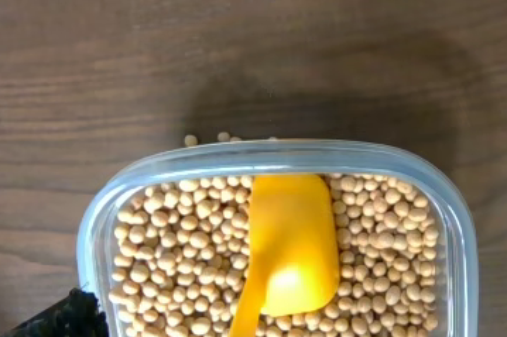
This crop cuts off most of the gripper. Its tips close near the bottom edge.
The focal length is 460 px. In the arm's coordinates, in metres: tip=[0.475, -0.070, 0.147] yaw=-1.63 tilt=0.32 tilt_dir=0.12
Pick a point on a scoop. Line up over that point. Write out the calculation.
Scoop: at (294, 258)
Where the gripper would land: (331, 206)
Offset right in the picture ≈ -0.014 m
Offset up in the picture ≈ -0.018 m
Picture right, in the arm's axes = (cos(yaw), sin(yaw)) = (cos(-1.63), sin(-1.63)) = (-0.059, -0.998)
Picture up, in the arm's axes = (-sin(yaw), cos(yaw)) = (0.998, -0.059)
Move = offset right × picture right + offset up × picture up = -0.014 × (-0.059, -0.998) + (-0.018) × (0.998, -0.059) = (-0.017, 0.015) m
Goal = tip + move = (0.475, -0.070) + (-0.017, 0.015) = (0.458, -0.055) m
Distance to move = √((-0.017)² + 0.015²) = 0.023 m
Lined up already (within 0.02 m)? 0.023 ≥ 0.02, so no
